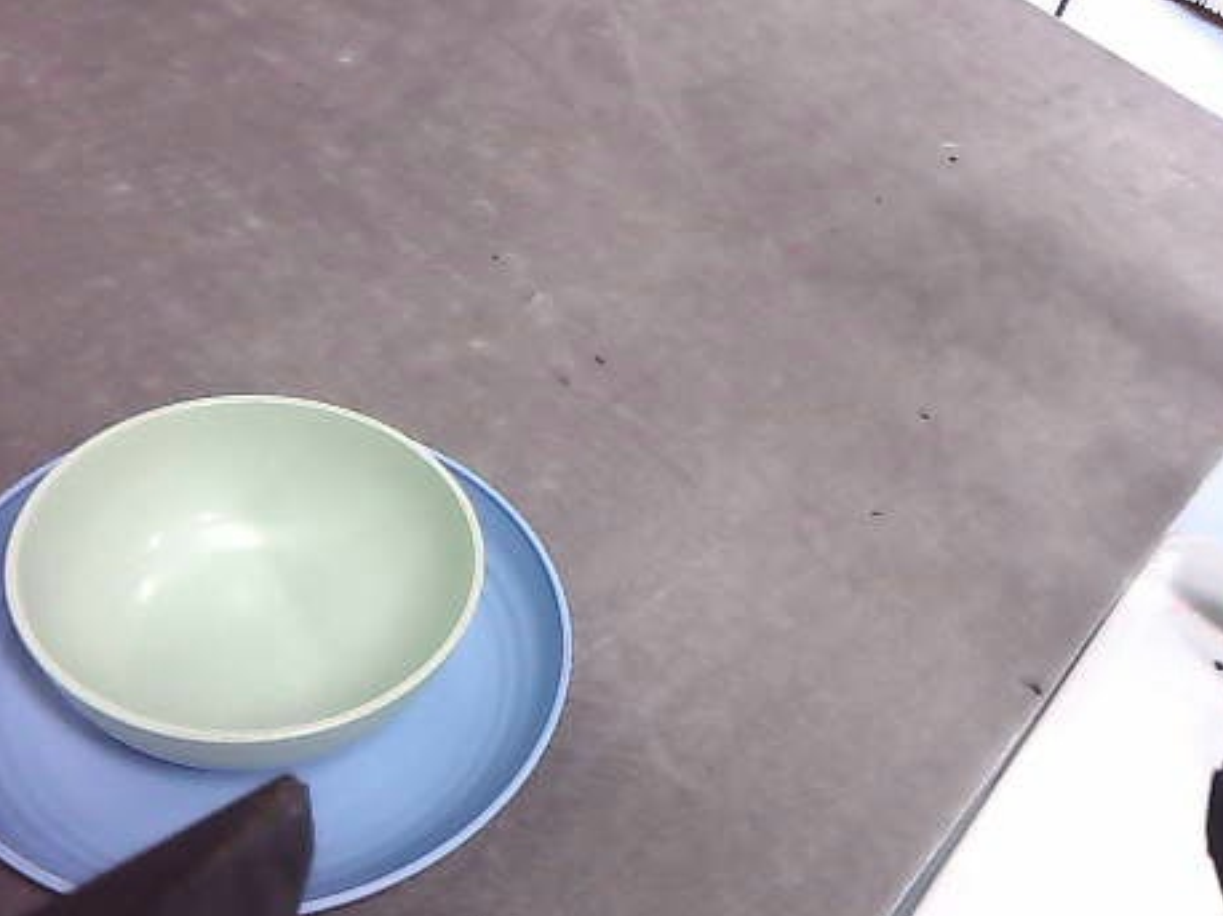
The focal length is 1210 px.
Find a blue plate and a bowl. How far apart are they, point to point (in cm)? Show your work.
Blue plate: pixel (41, 789), depth ≈ 37.0 cm
Bowl: pixel (244, 570), depth ≈ 44.6 cm
Offset in the image plane ≈ 6.9 cm
Depth offset = 44.6 - 37.0 = 7.6 cm
Distance = √(offset in the image plane² + depth offset²) = √(6.9² + 7.6²) = 10.3 cm
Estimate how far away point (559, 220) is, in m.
0.636
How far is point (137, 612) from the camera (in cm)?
42.5
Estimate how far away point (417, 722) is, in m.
0.418
